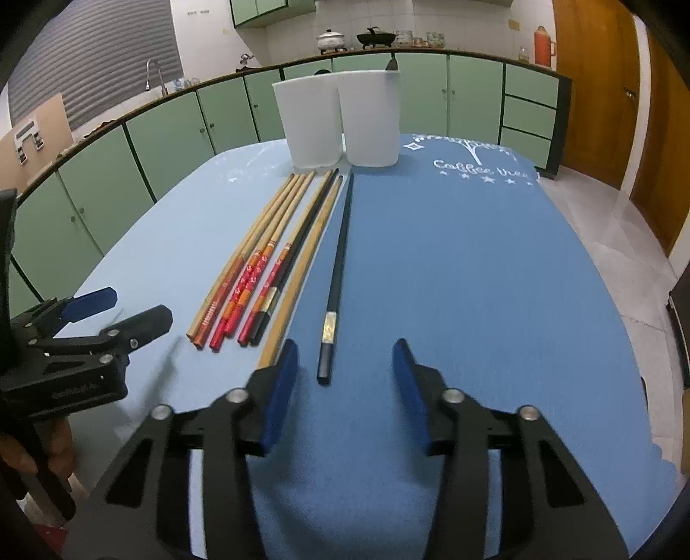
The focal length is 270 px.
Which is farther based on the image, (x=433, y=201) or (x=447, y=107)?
(x=447, y=107)

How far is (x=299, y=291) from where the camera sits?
0.174m

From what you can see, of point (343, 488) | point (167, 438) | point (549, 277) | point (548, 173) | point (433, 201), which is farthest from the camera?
point (548, 173)

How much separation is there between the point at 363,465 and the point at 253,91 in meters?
2.152

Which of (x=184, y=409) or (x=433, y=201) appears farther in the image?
(x=433, y=201)

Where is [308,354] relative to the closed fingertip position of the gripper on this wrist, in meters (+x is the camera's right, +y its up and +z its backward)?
(-0.022, -0.003, -0.011)

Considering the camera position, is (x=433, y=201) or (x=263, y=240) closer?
(x=263, y=240)

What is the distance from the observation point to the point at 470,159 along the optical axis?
30.9 cm

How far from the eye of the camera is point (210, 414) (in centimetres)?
6.5

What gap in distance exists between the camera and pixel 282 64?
1565mm

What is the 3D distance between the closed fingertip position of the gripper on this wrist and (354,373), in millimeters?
11

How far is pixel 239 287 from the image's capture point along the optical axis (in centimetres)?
17.6

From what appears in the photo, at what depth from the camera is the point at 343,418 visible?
114mm

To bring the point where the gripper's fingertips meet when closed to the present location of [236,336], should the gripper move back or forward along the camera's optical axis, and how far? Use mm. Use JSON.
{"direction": "forward", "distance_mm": 24}

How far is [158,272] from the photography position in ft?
0.691

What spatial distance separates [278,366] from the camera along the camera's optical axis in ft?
0.325

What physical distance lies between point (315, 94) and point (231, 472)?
0.330 m

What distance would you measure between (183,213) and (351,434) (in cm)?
32.7

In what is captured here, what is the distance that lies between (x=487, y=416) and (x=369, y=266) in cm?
13.2

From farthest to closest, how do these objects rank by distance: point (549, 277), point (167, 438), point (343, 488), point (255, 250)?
point (255, 250) → point (549, 277) → point (343, 488) → point (167, 438)

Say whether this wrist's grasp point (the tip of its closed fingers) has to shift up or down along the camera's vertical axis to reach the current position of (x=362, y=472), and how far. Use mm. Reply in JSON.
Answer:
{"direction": "down", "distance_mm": 48}

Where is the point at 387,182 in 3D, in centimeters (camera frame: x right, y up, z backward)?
(4.5, 11.0, -27.3)

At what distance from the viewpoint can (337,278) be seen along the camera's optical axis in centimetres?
17.4

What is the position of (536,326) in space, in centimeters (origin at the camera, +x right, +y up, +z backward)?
(11.8, -2.8, -13.2)

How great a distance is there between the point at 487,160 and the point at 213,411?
40.4 centimetres

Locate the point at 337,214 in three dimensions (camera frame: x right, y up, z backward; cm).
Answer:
(-0.8, 6.1, -23.6)

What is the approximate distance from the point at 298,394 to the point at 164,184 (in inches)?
62.72
